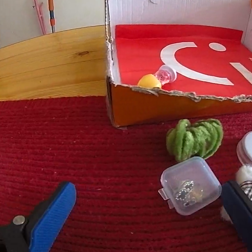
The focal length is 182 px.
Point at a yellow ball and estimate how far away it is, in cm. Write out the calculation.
Position in the image: (149, 81)
Opposite edges: (138, 81), (159, 81)
Apparent size = 159 - 138 = 21 px
Real size ~ 1.9 cm
Distance = focal length * real size / apparent size = 182 * 1.9 / 21 = 16.5 cm
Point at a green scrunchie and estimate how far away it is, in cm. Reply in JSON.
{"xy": [194, 139], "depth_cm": 11.5}
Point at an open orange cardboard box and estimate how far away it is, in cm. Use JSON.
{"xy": [206, 105], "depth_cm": 12.9}
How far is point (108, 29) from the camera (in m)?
0.183
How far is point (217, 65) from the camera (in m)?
0.230
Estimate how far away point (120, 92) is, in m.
0.119
